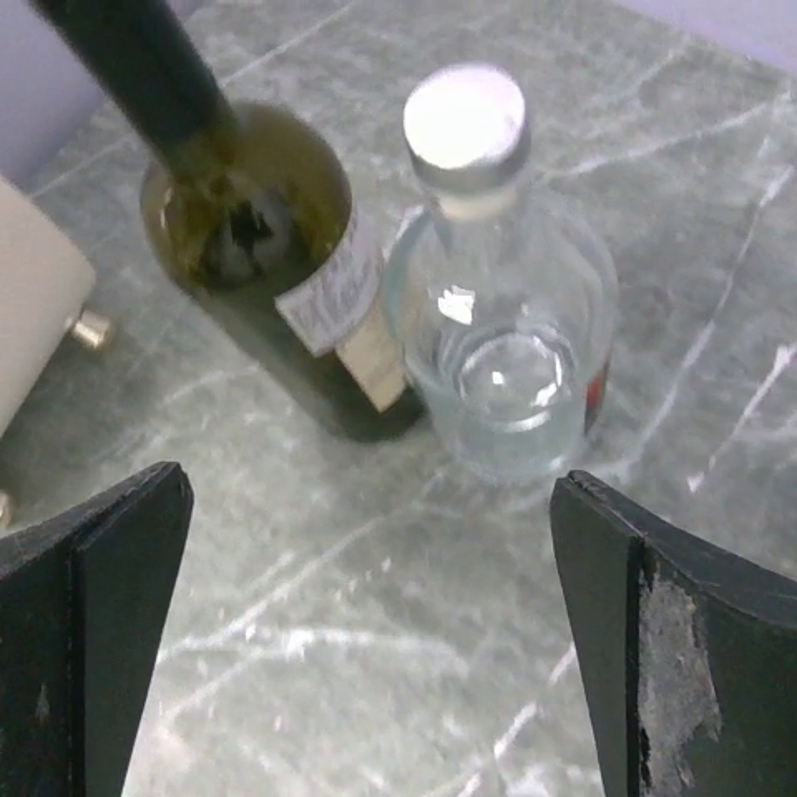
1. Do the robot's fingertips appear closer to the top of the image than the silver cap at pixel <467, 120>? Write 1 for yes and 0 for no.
0.
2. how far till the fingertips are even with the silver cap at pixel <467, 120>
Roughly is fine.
Roughly 4 in ahead of the tips.
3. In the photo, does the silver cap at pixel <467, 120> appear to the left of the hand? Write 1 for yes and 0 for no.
0
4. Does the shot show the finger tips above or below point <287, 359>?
In the shot, the finger tips are below point <287, 359>.
